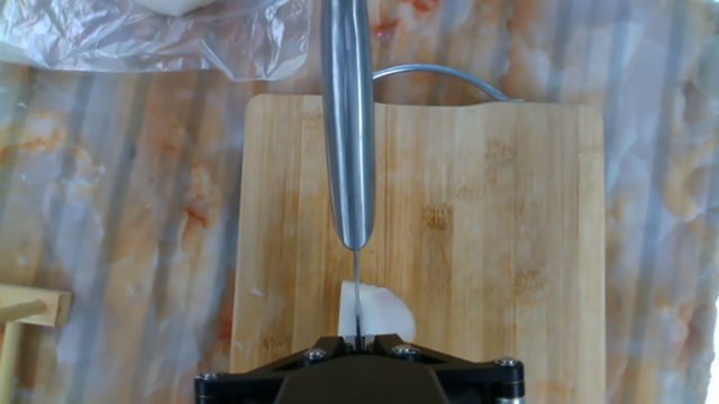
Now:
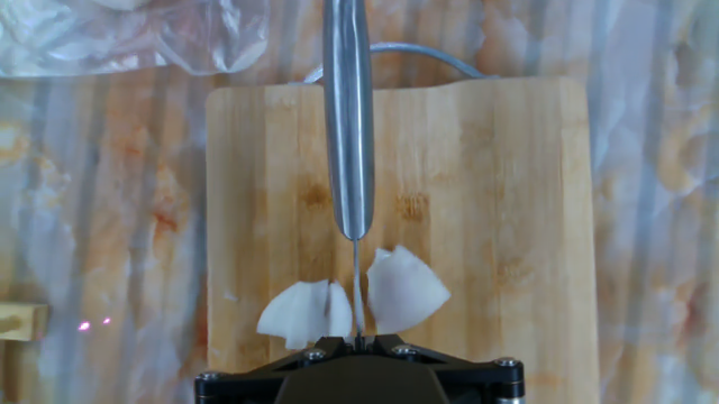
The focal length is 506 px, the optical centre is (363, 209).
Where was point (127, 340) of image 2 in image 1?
[149, 331]
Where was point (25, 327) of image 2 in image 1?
[49, 312]
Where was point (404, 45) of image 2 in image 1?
[435, 66]
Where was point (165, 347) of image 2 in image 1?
[187, 340]
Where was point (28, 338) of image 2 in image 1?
[52, 323]
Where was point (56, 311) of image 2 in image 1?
[79, 299]
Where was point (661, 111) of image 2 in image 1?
[668, 143]
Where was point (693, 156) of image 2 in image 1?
[697, 186]
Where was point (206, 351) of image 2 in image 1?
[229, 345]
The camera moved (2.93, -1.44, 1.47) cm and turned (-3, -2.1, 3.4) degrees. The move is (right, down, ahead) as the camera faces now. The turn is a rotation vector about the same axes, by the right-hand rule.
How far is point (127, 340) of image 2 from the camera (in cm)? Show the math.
Match in image 1: (149, 331)
Lens distortion: small
Without the rotation = (149, 331) rotated by (3, 2.1, -3.4) degrees = (179, 313)
Parallax in x = 179 − 127 = 52 px
Pixels from centre = 179 − 363 = -184 px
Depth = (focal length × move right − pixels from centre × move ahead) / parallax = (506 × 2.93 − (-184) × 1.47) / 52 = (1482.58 − (-270.48)) / 52 = 1753.06 / 52 = 33.7 cm
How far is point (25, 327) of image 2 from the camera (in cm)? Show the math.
Match in image 1: (49, 312)
Lens distortion: small
Without the rotation = (49, 312) rotated by (3, 2.1, -3.4) degrees = (83, 300)
Parallax in x = 83 − 25 = 58 px
Pixels from centre = 83 − 363 = -280 px
Depth = (focal length × move right − pixels from centre × move ahead) / parallax = (506 × 2.93 − (-280) × 1.47) / 58 = (1482.58 − (-411.6)) / 58 = 1894.18 / 58 = 32.7 cm
